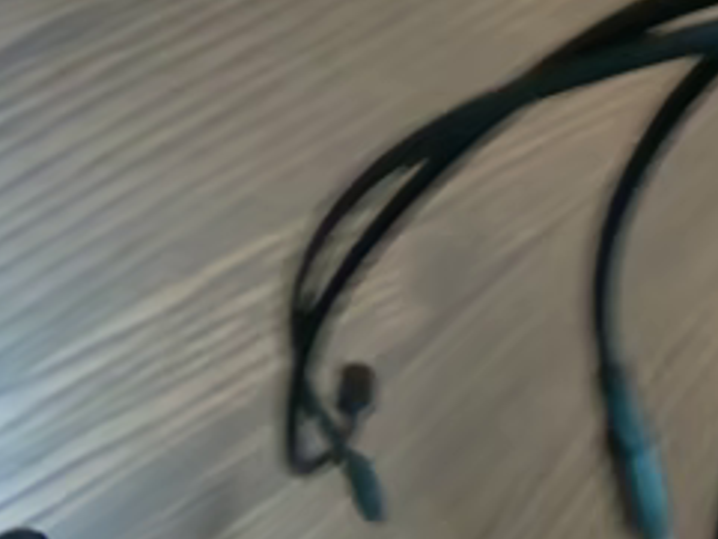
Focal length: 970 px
The surface at (674, 522) to the surface at (540, 239), how far?
A: 0.165m B: 0.023m C: 0.044m D: 0.086m
A
Any idea how far the surface at (668, 448) is from the surface at (439, 385)?
A: 0.301m B: 0.146m
B
Looking at this photo, what's the depth of the surface at (99, 522)?
A: 0.741m B: 0.370m
B
Estimate the real-world distance between the surface at (576, 537) and the surface at (585, 483).
A: 0.006m B: 0.013m C: 0.003m D: 0.027m
D
What depth would a depth sensor at the camera report for the surface at (576, 537)?
A: 0.460m B: 0.267m C: 0.792m
A
What's the range from the camera to the surface at (674, 522)?
A: 0.490m B: 0.254m C: 0.943m D: 0.132m
A
